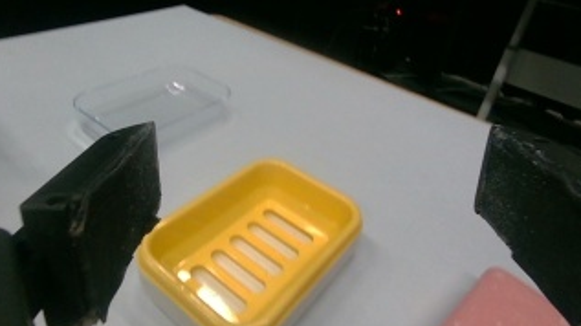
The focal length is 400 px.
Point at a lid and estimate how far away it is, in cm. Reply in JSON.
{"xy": [151, 101], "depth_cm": 42.3}
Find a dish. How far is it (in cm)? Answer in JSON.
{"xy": [252, 253], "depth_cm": 25.9}
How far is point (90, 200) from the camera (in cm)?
6.5
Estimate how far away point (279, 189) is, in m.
0.300
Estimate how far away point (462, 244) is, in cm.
29.9
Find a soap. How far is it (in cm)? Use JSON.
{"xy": [503, 317], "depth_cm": 21.6}
